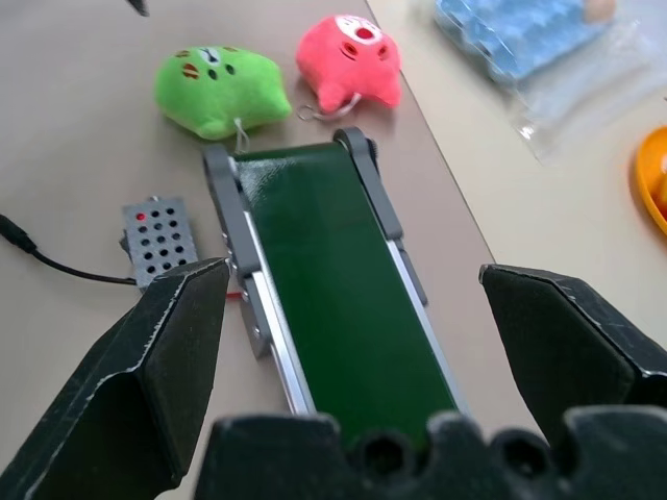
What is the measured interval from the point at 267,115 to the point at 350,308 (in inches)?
6.91

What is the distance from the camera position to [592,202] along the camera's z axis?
423 millimetres

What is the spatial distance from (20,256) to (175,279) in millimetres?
255

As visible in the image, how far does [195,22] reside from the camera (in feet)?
1.27

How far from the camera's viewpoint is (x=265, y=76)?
319mm

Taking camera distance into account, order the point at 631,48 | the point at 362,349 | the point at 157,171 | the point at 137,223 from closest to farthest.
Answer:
the point at 362,349
the point at 137,223
the point at 157,171
the point at 631,48

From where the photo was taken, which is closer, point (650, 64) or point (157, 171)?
point (157, 171)

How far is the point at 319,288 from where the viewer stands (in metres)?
0.24

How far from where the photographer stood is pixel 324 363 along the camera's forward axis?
224mm

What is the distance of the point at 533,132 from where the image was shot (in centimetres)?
43.6

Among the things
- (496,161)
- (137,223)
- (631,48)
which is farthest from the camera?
(631,48)

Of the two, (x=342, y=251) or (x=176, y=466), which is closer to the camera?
(x=176, y=466)

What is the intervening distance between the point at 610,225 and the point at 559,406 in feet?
1.40

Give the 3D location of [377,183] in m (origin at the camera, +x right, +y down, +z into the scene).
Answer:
(0.035, -0.045, 0.277)

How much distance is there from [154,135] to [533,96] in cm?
38.0

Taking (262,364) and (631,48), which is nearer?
(262,364)

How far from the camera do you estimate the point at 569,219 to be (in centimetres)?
40.6

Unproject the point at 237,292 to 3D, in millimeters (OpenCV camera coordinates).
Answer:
(-62, 28, 288)

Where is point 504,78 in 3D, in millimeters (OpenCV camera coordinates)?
(190, -184, 435)

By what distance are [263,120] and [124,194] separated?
0.391 feet

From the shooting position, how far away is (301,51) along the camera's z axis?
0.36 meters

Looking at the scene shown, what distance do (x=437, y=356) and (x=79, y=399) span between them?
0.21 meters

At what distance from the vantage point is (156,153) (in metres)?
0.32
